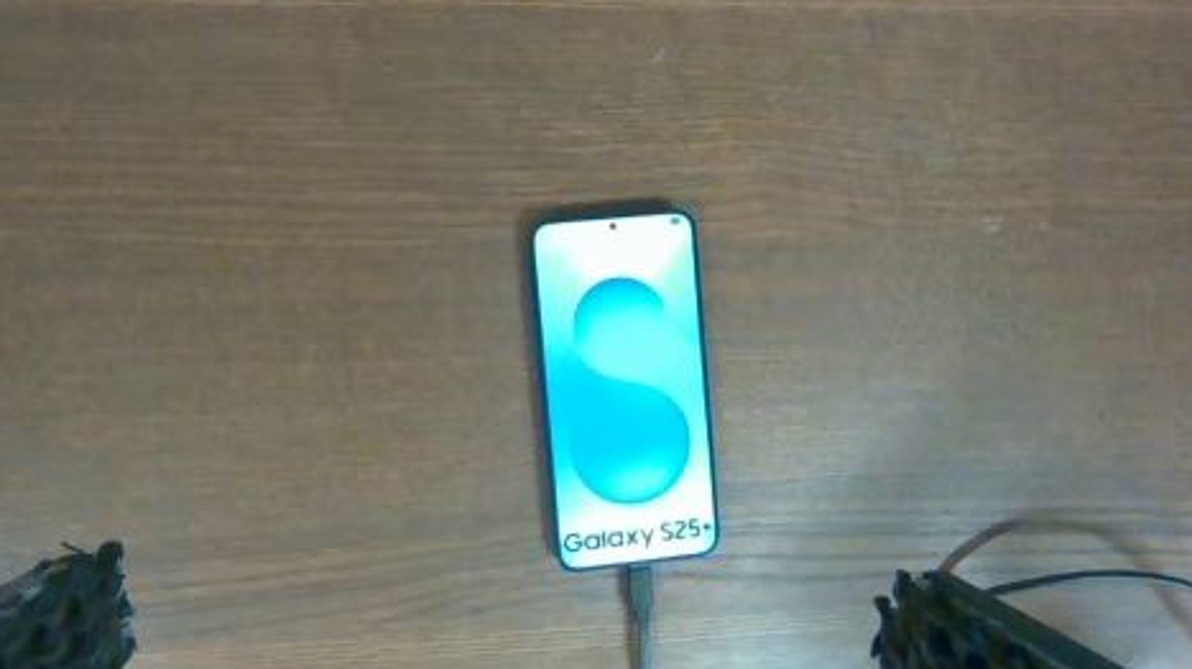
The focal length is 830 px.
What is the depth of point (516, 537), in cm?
38.1
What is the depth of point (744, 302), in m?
0.392
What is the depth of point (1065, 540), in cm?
41.5
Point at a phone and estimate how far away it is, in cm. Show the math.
Pixel: (613, 261)
Edges: (612, 216), (638, 563)
Apparent size = sqrt((638 - 612)^2 + (563 - 216)^2) = 348 px
True size: about 15.8 cm
Depth = focal length * true size / apparent size = 830 * 15.8 / 348 = 37.7 cm
